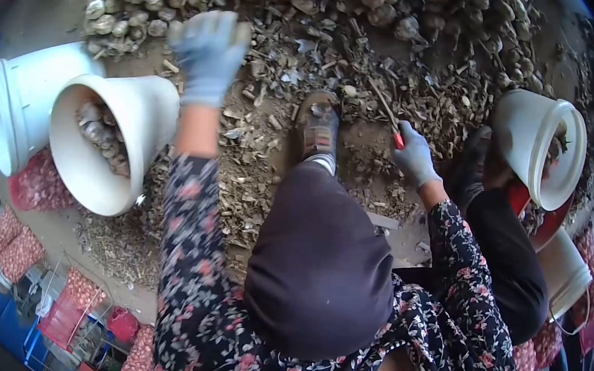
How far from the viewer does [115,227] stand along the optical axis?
2.581 feet

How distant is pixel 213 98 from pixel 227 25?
10.9 cm

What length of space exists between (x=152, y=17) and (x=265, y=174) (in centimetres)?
50.5

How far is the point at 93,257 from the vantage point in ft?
3.097

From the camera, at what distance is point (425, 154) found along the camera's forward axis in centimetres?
40.3

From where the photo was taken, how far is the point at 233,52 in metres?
0.273

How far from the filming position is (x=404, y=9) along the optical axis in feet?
1.118

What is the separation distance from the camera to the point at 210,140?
12.32 inches

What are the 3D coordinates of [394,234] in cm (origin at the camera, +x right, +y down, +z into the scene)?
(31.1, 14.9, 69.3)

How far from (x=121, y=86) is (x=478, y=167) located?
800mm

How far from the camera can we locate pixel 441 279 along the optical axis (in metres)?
0.309

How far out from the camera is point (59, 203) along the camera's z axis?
73.4 cm

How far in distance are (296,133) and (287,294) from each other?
1.404ft

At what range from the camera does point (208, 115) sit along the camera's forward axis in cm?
30.7

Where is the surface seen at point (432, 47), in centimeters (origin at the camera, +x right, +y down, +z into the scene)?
(30.6, -30.6, 39.4)

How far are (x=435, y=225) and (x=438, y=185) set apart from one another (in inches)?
2.99

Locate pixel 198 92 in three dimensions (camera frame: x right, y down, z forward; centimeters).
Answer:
(-13.7, -13.5, 29.7)
